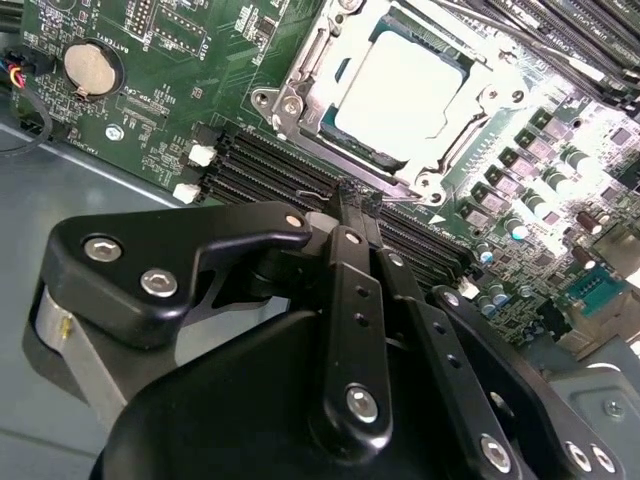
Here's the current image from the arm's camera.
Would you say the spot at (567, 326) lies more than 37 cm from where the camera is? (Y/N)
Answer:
N
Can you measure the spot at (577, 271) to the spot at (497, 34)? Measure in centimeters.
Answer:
13.8 cm
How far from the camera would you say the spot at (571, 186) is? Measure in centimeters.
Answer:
18.1 cm
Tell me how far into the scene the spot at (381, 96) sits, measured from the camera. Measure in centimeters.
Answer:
16.1 cm
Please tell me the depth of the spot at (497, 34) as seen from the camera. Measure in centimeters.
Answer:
15.4 cm
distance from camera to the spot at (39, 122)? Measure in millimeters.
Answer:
168 mm
